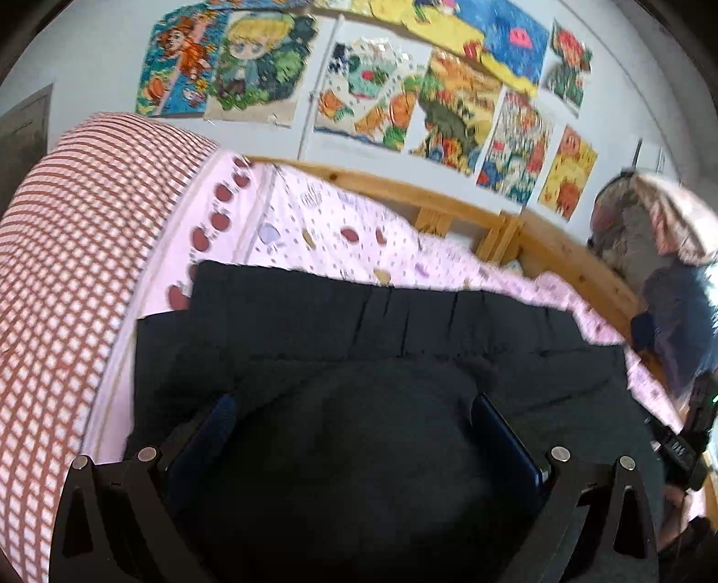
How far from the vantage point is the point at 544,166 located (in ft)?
2.63

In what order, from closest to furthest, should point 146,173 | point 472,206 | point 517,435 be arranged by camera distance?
point 517,435, point 146,173, point 472,206

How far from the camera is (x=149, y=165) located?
165 mm

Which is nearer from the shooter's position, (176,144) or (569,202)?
(176,144)

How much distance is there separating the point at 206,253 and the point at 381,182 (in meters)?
0.64

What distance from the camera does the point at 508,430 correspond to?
0.258ft

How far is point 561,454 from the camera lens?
6.0 centimetres

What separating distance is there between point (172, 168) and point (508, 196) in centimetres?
99.1

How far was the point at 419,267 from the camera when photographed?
301mm

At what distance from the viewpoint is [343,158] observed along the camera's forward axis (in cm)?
73.1

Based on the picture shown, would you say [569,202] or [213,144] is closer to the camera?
[213,144]

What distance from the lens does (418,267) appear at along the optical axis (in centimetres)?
29.9

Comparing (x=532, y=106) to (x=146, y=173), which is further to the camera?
(x=532, y=106)

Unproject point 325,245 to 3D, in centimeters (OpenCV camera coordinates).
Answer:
(-3.0, -4.1, 25.0)

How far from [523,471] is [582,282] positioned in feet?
2.47

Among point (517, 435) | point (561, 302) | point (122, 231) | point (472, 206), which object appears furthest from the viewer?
point (472, 206)

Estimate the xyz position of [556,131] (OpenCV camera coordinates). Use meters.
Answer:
(0.715, -0.601, 0.720)

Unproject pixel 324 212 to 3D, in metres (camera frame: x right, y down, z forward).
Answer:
(-0.033, -0.077, 0.268)

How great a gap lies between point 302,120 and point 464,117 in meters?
0.47

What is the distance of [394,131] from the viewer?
0.70 m

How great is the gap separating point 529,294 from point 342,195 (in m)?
0.30

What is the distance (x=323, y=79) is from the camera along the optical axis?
589mm

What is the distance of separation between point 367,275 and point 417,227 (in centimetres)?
61.7
